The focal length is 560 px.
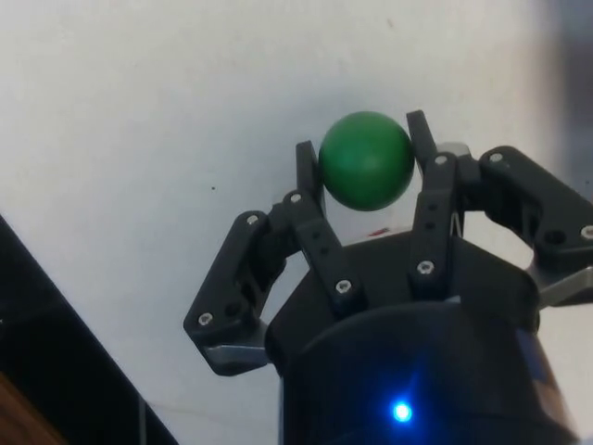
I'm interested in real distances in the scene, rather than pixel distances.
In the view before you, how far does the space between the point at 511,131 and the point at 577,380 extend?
256mm

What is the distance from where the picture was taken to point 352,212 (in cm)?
40.7

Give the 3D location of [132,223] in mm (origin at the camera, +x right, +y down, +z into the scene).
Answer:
(-129, -7, 441)

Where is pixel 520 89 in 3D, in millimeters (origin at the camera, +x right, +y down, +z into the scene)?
(131, -84, 336)

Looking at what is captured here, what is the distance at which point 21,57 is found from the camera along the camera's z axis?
36.5 centimetres

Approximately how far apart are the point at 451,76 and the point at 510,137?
57mm

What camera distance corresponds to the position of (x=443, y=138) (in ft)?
1.186

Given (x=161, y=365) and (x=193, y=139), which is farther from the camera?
(x=161, y=365)

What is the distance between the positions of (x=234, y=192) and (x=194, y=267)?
0.289 ft

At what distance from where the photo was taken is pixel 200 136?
0.384 meters

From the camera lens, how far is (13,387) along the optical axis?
0.687 m

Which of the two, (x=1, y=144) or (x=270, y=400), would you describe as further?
(x=270, y=400)

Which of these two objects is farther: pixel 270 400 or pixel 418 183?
pixel 270 400

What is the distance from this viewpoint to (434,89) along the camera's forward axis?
0.343 meters

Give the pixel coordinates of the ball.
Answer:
[366,159]

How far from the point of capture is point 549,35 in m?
0.314

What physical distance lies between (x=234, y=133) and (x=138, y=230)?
12.5cm

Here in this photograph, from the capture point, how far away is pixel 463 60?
330mm
